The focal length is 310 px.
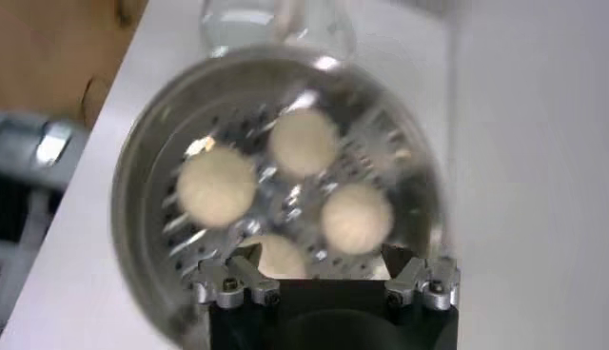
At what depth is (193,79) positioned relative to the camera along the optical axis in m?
0.279

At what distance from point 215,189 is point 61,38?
1395 mm

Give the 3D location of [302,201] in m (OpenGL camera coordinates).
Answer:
(-0.007, -0.027, -0.343)

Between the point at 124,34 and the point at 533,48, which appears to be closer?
the point at 533,48

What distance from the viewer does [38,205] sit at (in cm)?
80.1

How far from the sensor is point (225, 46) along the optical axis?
542 mm

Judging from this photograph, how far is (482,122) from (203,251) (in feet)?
1.682

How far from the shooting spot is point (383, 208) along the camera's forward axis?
12.39 inches

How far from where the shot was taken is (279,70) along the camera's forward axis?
334mm

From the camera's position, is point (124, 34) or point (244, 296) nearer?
point (244, 296)

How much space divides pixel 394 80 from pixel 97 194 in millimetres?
546

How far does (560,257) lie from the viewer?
489 mm

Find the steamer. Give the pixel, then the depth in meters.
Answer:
[143,201], 0.287 meters

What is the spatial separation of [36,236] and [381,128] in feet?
3.034

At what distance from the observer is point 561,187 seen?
19.40 inches

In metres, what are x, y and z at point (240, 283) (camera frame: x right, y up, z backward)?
(-0.033, -0.053, -0.152)

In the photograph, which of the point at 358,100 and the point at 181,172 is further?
the point at 358,100

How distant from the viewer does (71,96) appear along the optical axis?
116.8cm
